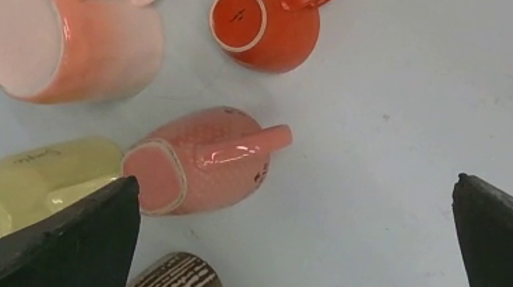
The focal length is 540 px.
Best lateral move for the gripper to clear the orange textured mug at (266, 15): right.
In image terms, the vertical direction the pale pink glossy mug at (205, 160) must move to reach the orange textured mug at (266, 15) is up.
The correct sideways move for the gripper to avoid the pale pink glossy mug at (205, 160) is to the right.
